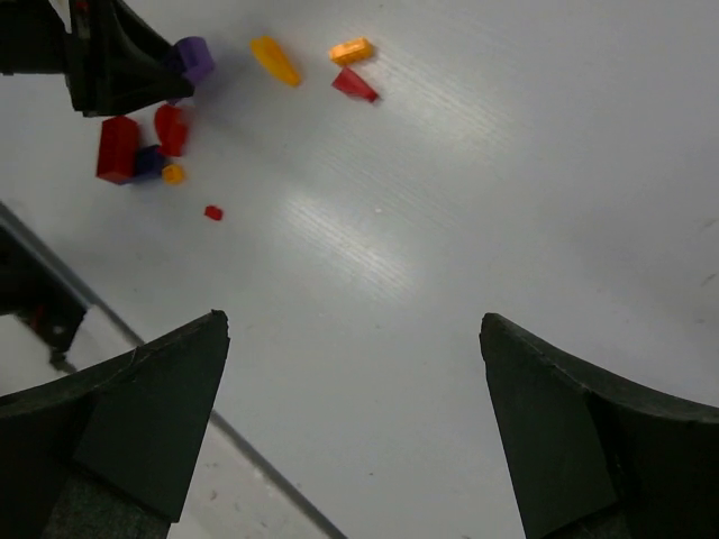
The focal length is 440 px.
- Wider than 2 cm? I mean the purple lego at <151, 162>. Reply YES or NO.
- YES
